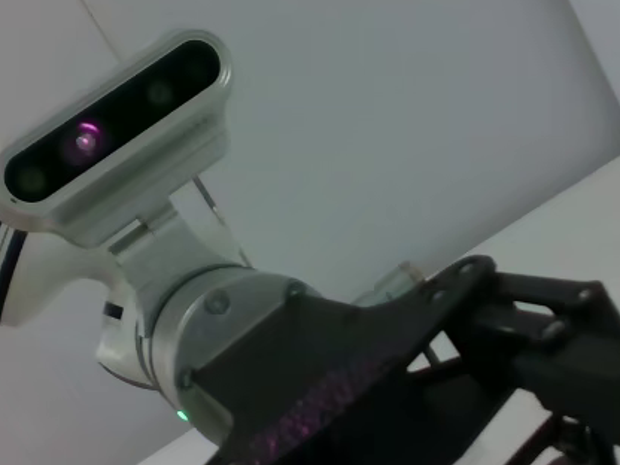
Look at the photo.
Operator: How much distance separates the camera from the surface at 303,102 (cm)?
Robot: 73.6
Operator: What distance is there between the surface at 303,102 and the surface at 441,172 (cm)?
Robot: 13.7
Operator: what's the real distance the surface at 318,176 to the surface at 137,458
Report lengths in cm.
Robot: 29.5
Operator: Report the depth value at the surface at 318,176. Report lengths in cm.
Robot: 75.6
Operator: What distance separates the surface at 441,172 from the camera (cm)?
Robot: 77.7
